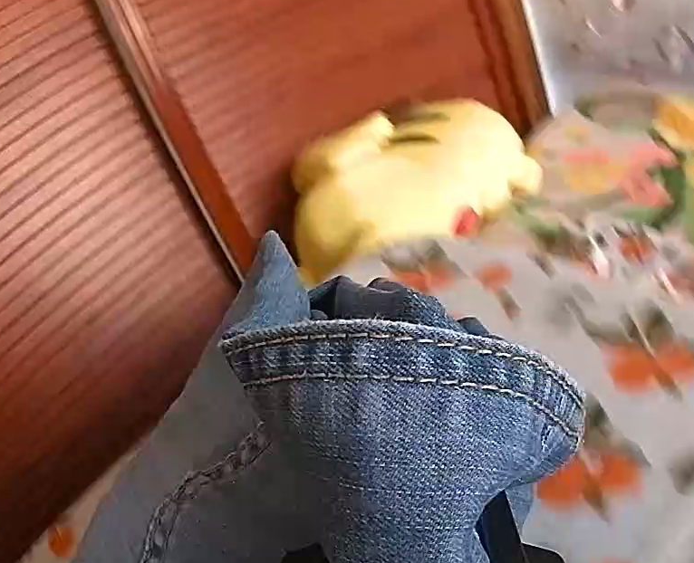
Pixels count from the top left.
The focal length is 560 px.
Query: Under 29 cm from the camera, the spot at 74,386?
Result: No
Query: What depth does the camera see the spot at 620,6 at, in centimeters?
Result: 153.5
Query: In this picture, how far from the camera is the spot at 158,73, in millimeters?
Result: 688
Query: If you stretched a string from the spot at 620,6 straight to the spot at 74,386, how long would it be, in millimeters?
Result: 1810
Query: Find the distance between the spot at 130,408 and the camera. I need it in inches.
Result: 30.5
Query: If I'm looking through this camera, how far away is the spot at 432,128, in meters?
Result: 0.777
